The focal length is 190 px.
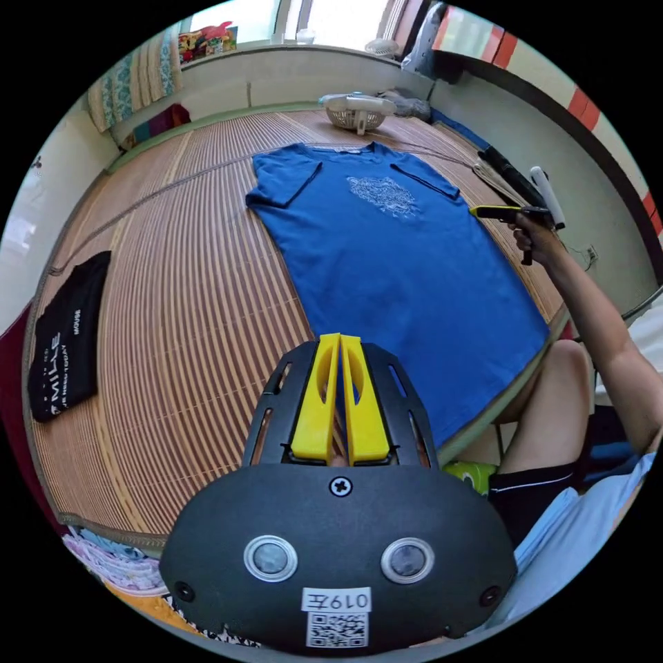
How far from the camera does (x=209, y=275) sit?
347mm

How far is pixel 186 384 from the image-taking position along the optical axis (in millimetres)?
286

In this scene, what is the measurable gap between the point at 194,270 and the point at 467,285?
27.04 inches

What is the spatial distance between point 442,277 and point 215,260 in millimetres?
543

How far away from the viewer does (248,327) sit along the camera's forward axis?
327mm

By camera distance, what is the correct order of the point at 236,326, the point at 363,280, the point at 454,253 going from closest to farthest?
the point at 236,326
the point at 363,280
the point at 454,253

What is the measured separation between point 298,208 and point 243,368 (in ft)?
1.304

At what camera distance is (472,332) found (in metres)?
0.410

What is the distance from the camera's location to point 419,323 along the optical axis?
39.0 centimetres

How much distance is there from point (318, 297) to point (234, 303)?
162 millimetres

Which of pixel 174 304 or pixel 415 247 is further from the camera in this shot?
pixel 415 247

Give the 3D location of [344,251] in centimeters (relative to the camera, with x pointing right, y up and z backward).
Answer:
(2.1, 19.1, -40.3)

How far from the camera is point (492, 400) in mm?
380

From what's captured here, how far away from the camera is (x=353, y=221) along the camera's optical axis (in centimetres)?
43.7

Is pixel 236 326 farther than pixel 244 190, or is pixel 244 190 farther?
pixel 244 190

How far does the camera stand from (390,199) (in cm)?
49.6

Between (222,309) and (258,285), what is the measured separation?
8.4cm

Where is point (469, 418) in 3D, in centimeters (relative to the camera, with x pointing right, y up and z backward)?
(30.7, -18.3, -35.5)

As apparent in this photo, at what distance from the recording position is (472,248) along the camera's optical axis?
1.624ft

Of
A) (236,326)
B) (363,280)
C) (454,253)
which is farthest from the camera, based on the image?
(454,253)

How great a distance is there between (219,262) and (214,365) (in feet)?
0.736

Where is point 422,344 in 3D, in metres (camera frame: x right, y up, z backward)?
(0.183, -0.015, -0.379)

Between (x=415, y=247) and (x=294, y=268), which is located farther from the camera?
(x=415, y=247)
